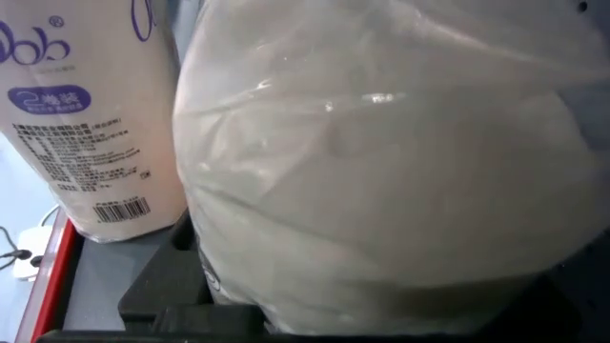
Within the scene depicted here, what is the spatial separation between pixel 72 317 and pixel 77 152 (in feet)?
0.28

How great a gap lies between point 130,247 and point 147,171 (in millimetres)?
54

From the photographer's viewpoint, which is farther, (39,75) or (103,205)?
(103,205)

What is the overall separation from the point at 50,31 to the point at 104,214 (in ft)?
0.32

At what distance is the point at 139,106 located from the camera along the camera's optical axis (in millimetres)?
139

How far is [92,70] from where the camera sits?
0.388ft

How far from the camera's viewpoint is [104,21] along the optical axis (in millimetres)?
112

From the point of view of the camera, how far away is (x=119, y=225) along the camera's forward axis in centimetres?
17.6

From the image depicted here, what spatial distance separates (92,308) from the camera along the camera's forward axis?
16.0 centimetres

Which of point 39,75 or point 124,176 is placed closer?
point 39,75

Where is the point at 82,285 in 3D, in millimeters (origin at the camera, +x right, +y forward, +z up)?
(-119, 166, -61)

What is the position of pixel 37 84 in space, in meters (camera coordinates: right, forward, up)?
(-0.097, 0.113, 0.031)

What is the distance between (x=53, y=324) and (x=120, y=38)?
0.471 ft

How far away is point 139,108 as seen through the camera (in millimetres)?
140

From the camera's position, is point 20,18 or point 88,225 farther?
point 88,225

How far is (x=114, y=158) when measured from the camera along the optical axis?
0.482ft

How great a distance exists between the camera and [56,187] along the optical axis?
0.15 m
